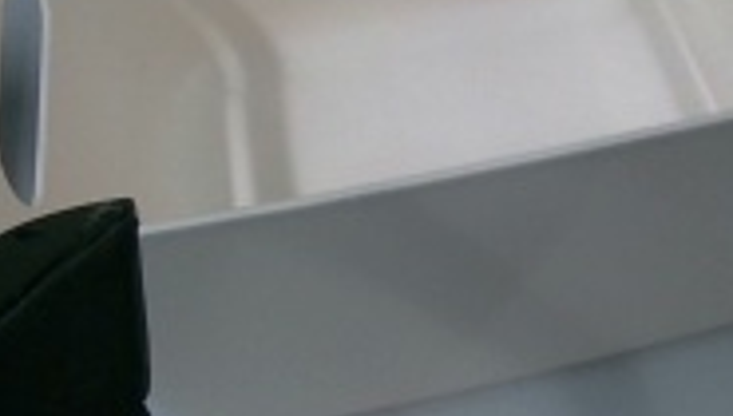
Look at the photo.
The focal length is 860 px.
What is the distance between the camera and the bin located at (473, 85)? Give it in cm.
around 34.6 cm
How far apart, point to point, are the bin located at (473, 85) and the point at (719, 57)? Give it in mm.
around 100 mm
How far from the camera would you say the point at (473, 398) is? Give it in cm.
around 28.4 cm
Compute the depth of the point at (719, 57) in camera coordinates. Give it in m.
around 0.330 m
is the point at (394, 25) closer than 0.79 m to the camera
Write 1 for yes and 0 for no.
1
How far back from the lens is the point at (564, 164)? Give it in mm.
around 160 mm
